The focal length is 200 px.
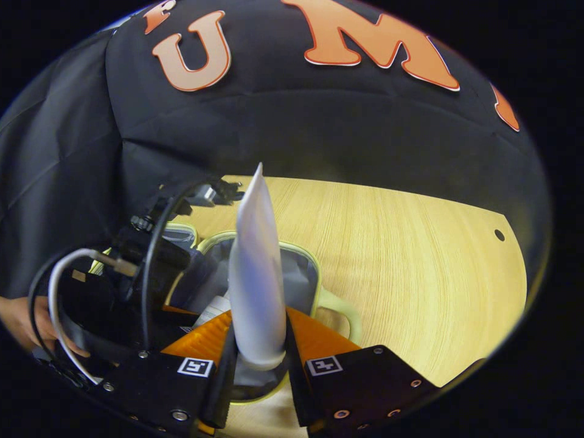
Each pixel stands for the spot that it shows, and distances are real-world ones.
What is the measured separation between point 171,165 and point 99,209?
472 mm

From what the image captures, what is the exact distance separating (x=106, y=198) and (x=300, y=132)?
80.3 centimetres

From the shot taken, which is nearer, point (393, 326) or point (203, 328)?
point (203, 328)

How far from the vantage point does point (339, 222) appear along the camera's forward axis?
429 millimetres

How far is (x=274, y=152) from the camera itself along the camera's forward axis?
528mm

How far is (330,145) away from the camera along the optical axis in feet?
1.533

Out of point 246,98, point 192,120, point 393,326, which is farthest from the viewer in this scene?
point 192,120

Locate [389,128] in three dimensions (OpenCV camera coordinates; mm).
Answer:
(244, -241, 379)

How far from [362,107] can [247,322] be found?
0.482 m

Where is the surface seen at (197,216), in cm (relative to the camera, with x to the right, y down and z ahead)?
(-25.9, -0.8, 49.1)

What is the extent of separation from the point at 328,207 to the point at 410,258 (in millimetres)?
238

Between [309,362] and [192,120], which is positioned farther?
[192,120]

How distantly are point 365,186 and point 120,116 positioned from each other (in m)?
0.873

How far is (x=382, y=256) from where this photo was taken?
34.3 cm

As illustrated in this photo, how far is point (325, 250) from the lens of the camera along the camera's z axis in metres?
0.368

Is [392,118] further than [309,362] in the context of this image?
Yes

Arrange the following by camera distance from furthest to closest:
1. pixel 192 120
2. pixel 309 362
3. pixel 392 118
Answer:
pixel 192 120
pixel 392 118
pixel 309 362

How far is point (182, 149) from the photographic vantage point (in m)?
0.538

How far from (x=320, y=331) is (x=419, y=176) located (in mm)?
534

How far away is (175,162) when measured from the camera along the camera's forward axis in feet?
1.817

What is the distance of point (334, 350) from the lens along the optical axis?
78 millimetres

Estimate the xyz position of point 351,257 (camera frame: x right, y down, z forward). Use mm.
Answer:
(114, 80, 348)

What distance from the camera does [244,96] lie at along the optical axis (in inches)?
15.48
